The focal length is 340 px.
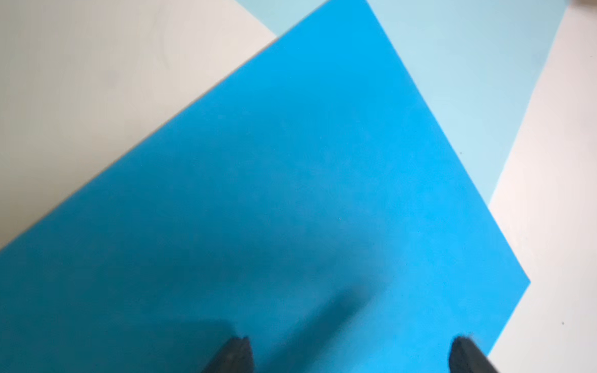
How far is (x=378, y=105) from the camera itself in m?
0.115

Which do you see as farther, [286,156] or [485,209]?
[485,209]

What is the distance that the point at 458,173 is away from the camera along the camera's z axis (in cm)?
12.9

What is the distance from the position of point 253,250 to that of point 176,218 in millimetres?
23

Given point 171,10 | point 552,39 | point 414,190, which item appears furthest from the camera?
point 552,39

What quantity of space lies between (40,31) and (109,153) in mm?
29

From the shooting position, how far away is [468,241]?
0.133m

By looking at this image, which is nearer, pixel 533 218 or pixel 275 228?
pixel 275 228

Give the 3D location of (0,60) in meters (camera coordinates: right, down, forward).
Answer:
(-0.065, -0.027, 0.086)

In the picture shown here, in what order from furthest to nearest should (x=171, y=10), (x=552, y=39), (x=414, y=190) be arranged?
1. (x=552, y=39)
2. (x=414, y=190)
3. (x=171, y=10)

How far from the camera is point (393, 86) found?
0.381ft

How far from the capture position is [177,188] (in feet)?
0.320

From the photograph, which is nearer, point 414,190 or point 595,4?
point 414,190

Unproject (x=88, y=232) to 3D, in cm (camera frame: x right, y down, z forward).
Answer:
(-5.0, 1.0, 9.2)

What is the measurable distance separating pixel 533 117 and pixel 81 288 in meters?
0.177

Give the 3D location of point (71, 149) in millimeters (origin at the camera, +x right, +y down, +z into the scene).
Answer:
(-53, -9, 90)

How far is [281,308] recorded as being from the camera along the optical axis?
0.360 ft

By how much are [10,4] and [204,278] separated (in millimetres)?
75

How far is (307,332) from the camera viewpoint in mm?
113

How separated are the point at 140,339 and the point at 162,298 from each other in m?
0.010

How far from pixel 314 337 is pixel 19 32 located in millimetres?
108

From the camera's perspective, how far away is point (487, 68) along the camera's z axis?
13.2 cm

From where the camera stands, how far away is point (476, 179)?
5.28 inches
